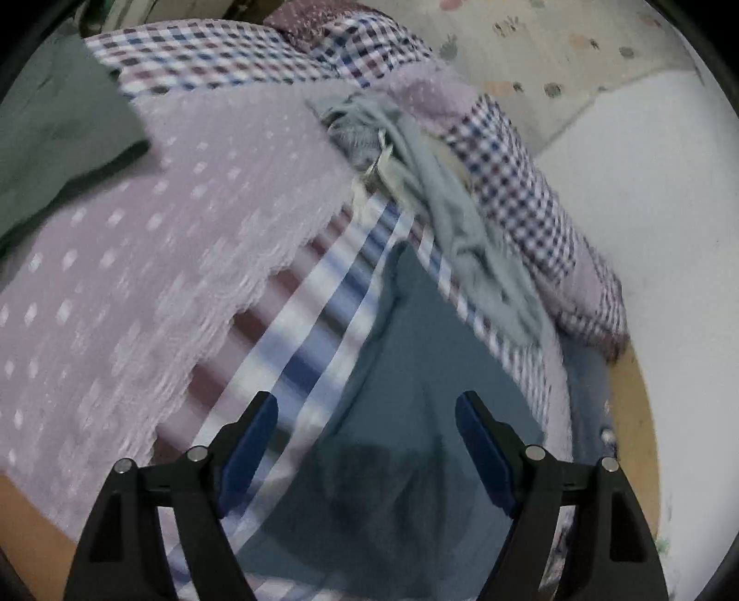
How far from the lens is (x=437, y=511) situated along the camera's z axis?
0.675 feet

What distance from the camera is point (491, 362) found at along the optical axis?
37.2 cm

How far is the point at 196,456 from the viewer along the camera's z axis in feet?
0.216

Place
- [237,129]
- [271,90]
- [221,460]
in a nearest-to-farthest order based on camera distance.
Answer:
[221,460] < [237,129] < [271,90]

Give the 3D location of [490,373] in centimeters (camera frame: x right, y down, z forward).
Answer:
(17.5, 7.2, 35.8)

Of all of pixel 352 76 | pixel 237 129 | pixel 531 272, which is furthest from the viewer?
pixel 531 272

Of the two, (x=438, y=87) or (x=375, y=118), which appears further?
(x=438, y=87)

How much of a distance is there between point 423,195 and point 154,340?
0.415 m

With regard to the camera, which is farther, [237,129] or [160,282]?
[237,129]

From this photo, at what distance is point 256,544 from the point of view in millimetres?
127

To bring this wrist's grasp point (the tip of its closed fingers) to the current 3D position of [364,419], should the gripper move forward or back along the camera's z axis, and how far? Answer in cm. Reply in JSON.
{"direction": "forward", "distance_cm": 6.7}

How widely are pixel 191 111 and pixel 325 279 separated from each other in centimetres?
23.1

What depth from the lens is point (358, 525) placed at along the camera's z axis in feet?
0.553

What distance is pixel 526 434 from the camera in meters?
0.399

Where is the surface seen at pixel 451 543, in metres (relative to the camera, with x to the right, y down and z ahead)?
(0.086, 0.219, 0.206)

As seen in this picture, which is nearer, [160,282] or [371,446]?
[160,282]

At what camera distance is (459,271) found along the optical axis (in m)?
0.434

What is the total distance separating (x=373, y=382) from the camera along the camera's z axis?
0.212 meters

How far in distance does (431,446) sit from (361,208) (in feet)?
0.903

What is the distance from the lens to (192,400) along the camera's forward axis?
0.132 metres

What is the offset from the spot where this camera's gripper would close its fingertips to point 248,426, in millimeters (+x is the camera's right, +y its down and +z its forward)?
(-38, 1, -46)

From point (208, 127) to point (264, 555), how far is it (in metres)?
0.353

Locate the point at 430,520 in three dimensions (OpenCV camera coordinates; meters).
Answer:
(0.059, 0.174, 0.199)

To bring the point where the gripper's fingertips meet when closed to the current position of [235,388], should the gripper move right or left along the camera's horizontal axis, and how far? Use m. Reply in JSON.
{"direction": "left", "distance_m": 0.075}

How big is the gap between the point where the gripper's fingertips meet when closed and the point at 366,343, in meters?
0.099

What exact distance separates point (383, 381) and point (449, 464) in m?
0.110

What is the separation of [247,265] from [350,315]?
0.091 meters
